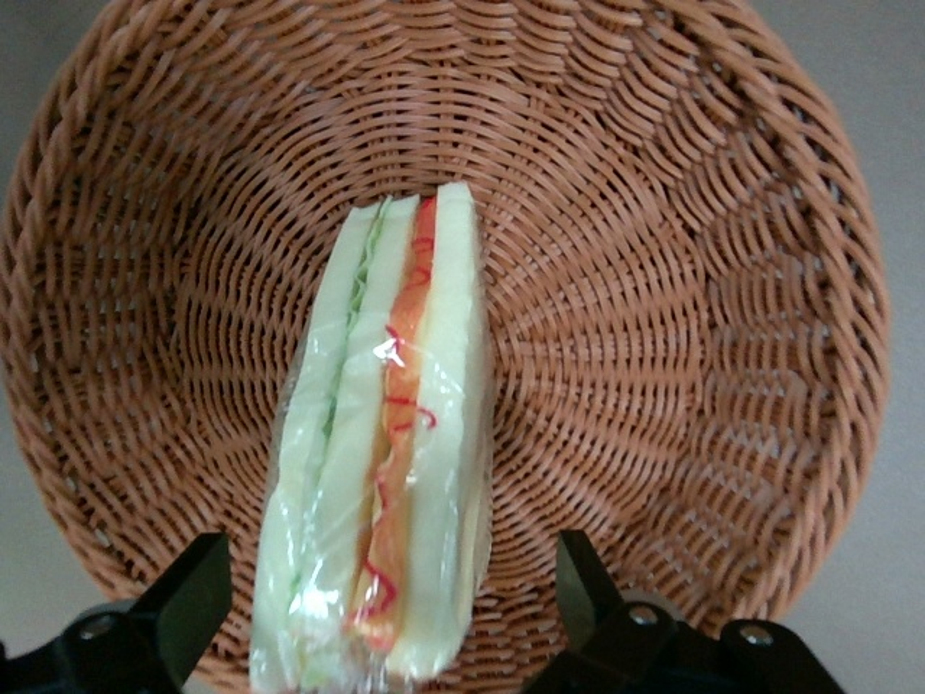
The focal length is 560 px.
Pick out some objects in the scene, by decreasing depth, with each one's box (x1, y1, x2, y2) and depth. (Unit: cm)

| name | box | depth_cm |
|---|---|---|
| brown wicker basket | [0, 0, 887, 693] | 20.8 |
| wrapped sandwich | [250, 182, 491, 694] | 13.2 |

